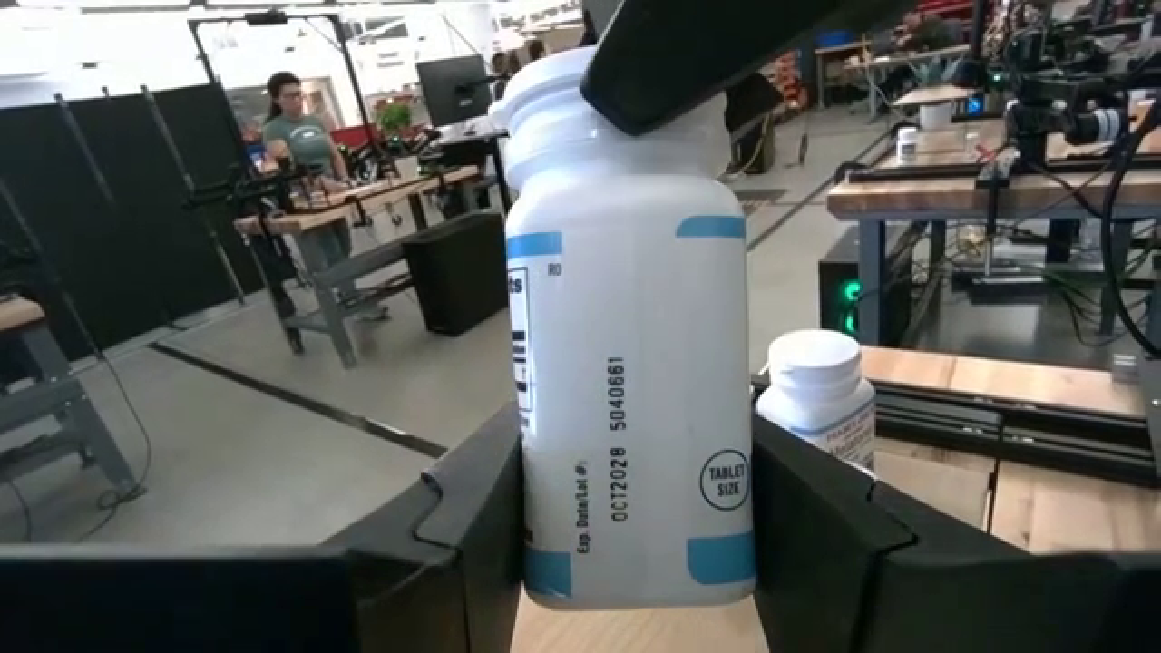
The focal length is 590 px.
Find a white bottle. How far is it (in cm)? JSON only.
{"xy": [626, 345], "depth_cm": 8.0}
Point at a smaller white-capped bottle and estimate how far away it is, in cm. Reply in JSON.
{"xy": [820, 398], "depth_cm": 26.0}
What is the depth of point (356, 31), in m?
4.541
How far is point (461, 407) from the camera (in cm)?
264.9
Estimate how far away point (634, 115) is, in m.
0.083
